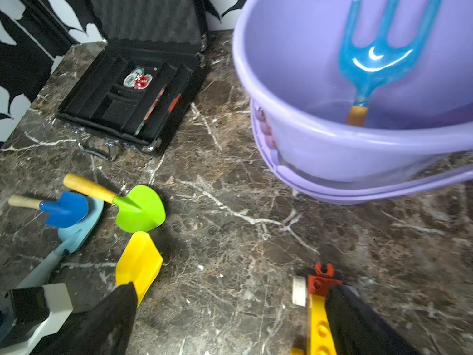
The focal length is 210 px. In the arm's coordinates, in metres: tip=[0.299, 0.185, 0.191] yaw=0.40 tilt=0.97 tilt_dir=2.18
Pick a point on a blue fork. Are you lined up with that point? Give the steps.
Blue fork: at (373, 65)
Where the gripper would land if lowered vertically: (273, 291)
Error right in the picture ≈ 0.129 m
Error up in the picture ≈ 0.190 m
Picture right, in the arm's axes = (cos(yaw), sin(yaw)) = (cos(0.40), sin(0.40)) = (0.921, 0.389)
Picture up, in the arm's axes = (-sin(yaw), cos(yaw)) = (-0.389, 0.921)
Move = error right × picture right + error up × picture up = 0.129 × (0.921, 0.389) + 0.190 × (-0.389, 0.921) = (0.045, 0.225) m
Target = tip + move = (0.299, 0.185) + (0.045, 0.225) = (0.344, 0.410) m
Distance to move = √(0.045² + 0.225²) = 0.229 m
Lined up (within 0.02 m)? 0.229 ≥ 0.02, so no
